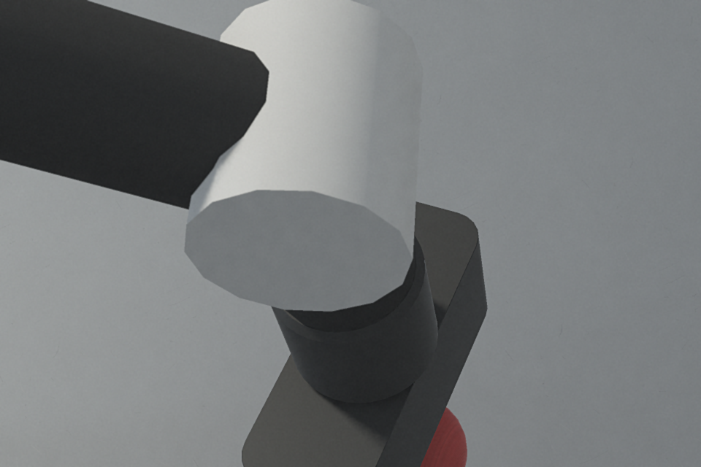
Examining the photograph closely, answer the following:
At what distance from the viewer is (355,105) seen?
35.9cm

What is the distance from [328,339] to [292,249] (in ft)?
0.246

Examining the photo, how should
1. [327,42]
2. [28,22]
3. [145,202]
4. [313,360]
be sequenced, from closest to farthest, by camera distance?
[28,22] → [327,42] → [313,360] → [145,202]

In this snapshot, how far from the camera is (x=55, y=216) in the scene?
851 mm

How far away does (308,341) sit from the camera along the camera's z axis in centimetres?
43.6

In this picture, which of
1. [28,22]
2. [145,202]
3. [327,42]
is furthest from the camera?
[145,202]

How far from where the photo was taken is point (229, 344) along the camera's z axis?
0.785m

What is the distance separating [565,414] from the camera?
0.745 metres

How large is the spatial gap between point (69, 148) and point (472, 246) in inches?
8.43

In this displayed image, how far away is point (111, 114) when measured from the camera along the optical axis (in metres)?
0.344

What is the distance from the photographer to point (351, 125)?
355 millimetres

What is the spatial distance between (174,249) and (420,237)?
1.154 feet

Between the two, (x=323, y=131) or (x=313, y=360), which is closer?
(x=323, y=131)

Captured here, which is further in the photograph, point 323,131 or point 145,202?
point 145,202

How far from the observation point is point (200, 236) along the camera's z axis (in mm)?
362

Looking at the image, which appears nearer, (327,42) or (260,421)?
(327,42)

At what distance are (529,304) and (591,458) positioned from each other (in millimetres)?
116

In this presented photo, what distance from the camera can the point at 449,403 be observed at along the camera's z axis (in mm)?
753

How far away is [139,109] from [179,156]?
0.019 meters

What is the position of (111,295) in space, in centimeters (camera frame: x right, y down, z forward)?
(-16.8, 4.4, 81.1)

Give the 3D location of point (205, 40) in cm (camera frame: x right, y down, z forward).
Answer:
(-4.6, -6.1, 36.6)

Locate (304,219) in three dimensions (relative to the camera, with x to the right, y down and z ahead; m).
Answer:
(-0.014, -0.004, 0.350)
